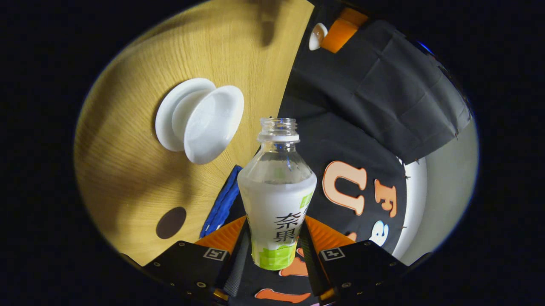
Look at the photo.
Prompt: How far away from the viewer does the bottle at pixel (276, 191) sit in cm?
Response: 8.2 centimeters

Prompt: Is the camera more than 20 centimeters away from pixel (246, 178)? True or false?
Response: False

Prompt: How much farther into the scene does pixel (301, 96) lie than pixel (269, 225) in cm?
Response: 68.0 centimeters

